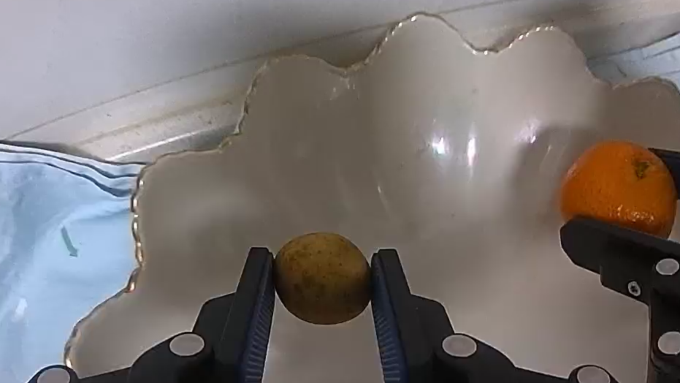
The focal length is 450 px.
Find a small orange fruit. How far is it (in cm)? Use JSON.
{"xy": [621, 183], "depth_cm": 12.7}
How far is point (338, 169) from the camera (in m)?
0.18
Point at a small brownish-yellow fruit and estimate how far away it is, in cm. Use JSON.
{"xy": [321, 272], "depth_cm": 11.0}
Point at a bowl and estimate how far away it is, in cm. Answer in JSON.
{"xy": [434, 150], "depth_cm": 19.1}
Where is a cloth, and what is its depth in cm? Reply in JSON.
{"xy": [36, 223], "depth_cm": 17.5}
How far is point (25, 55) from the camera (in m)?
0.14
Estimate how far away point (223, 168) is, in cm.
15.9
